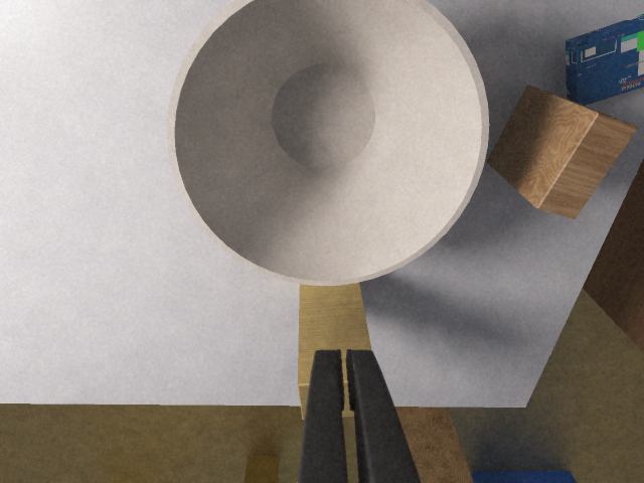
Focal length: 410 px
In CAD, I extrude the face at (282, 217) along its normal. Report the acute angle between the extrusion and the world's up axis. 61°
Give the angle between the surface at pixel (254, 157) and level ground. 60°
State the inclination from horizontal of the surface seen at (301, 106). 0°
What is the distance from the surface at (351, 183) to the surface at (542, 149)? 0.14m
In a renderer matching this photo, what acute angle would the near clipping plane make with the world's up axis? 59°
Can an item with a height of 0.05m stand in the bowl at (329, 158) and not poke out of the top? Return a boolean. true
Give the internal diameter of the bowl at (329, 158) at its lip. 0.18m
